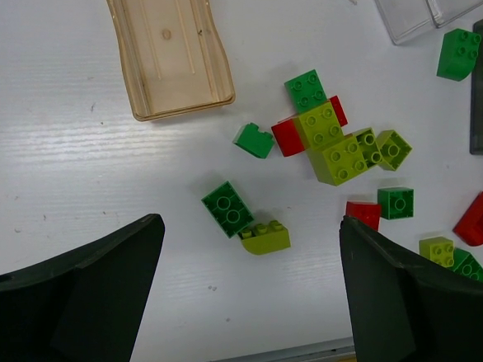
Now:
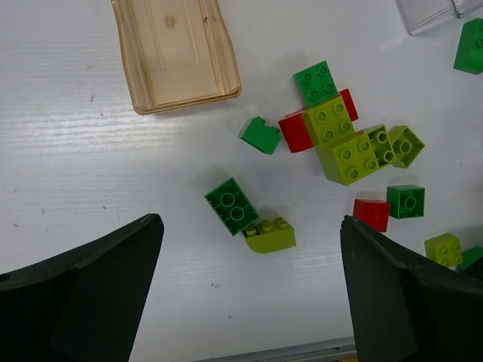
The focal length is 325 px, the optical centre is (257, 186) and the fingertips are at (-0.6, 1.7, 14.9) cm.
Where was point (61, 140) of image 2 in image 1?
[62, 148]
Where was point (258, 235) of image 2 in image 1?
[253, 236]
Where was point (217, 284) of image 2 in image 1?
[214, 287]
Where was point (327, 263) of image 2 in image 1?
[322, 264]
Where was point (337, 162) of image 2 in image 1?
[327, 163]
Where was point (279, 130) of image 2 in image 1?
[271, 135]
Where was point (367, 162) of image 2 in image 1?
[355, 163]
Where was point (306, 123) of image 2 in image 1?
[297, 127]
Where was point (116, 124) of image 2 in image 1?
[116, 131]
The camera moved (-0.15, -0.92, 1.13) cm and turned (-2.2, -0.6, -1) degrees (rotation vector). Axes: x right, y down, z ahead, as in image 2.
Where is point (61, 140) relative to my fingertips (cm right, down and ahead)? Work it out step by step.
Same point in image 1: (62, 148)
Lens distortion: small
Without the rotation = (62, 148) rotated by (2.2, 0.6, 1) degrees = (66, 132)
Parallax in y = 132 - 140 = -8 px, too small to triangulate
Depth by eye ≈ 28.3 cm
Right of the camera ≈ -17.3 cm
Down from the camera ≈ -4.1 cm
From the fingertips = (right, down, depth) - fingertips = (-17.3, -4.1, 28.3) - (-0.6, 1.7, 14.9) = (-16.7, -5.8, 13.4) cm
Is that point where the fingertips would close? no
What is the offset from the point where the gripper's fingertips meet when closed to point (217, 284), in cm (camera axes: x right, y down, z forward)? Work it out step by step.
Same point in image 1: (214, 287)
Lens distortion: small, but there's too little parallax to triangulate reliably
Depth by eye ≈ 33.3 cm
Right of the camera = (x - centre x) × depth / focal length = (217 - 257) × 33.3 / 325 = -4.1 cm
Down from the camera = (y - centre y) × depth / focal length = (284 - 186) × 33.3 / 325 = 10.0 cm
From the fingertips = (right, down, depth) - fingertips = (-4.1, 10.0, 33.3) - (-0.6, 1.7, 14.9) = (-3.5, 8.3, 18.4) cm
Is that point where the fingertips would close? no
